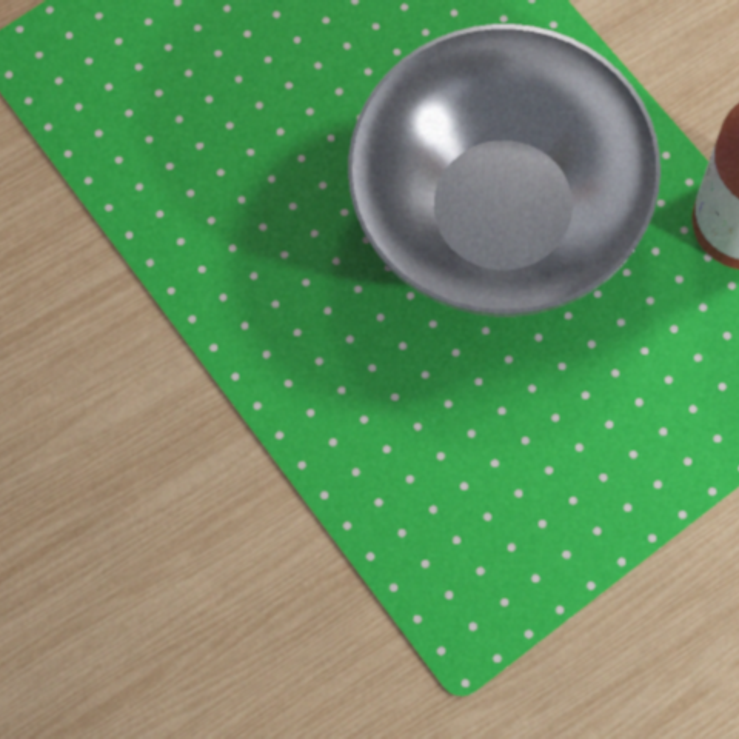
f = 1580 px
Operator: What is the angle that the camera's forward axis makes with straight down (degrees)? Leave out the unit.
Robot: 17
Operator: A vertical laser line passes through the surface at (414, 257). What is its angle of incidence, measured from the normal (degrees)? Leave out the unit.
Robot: 45
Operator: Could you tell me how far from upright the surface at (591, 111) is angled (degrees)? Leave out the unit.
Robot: 40
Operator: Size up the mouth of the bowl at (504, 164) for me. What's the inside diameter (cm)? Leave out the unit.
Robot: 14.9
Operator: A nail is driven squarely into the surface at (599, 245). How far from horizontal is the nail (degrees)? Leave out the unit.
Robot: 46
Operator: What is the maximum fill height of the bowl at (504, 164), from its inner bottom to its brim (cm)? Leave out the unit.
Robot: 5.1
